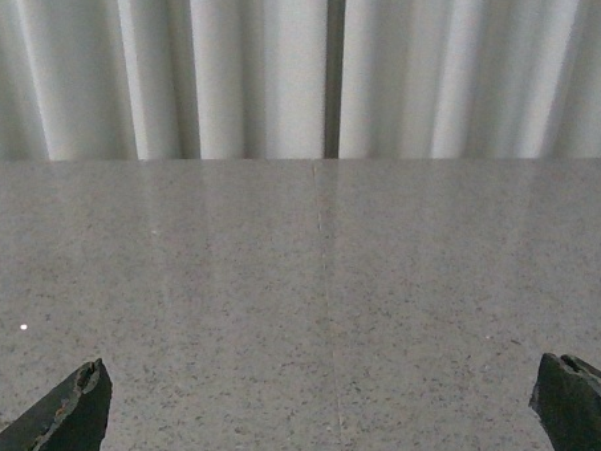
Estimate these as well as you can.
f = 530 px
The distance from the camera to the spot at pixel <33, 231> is 48.2 centimetres.
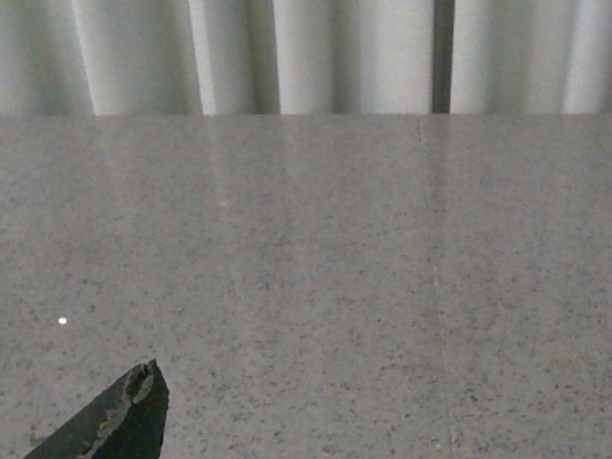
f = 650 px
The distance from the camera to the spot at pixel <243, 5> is 65.8 centimetres.
